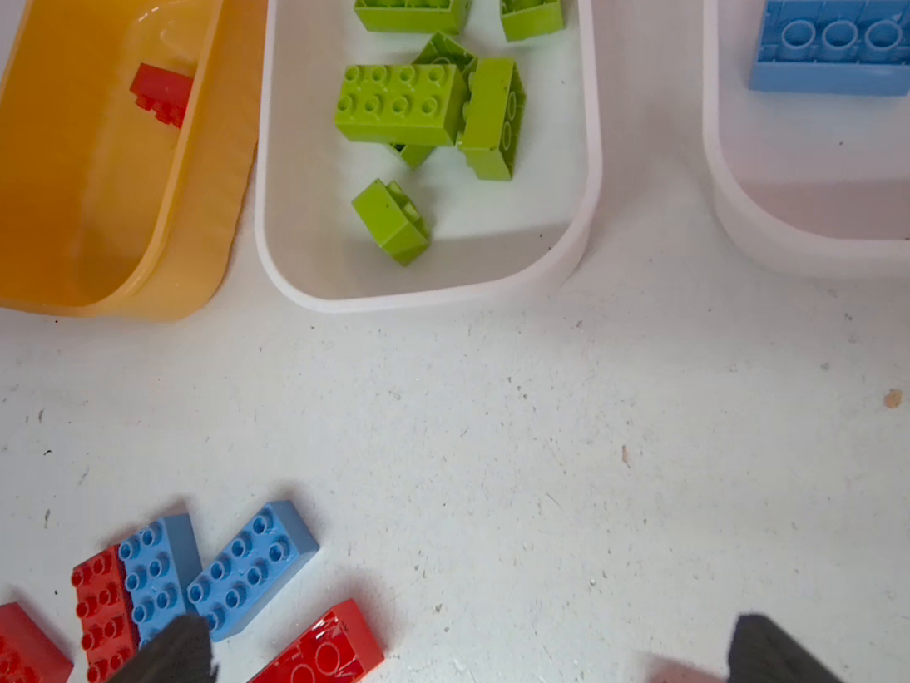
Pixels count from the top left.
### Give me the side offset to the yellow-orange tub near 86,193, measured from the fingertips. Reply in plain English.
It's 0.26 metres to the left.

### What is the projected distance from the fingertips to the yellow-orange tub near 86,193 along the approach direction? Reply in plain English.
Approximately 0.34 metres.

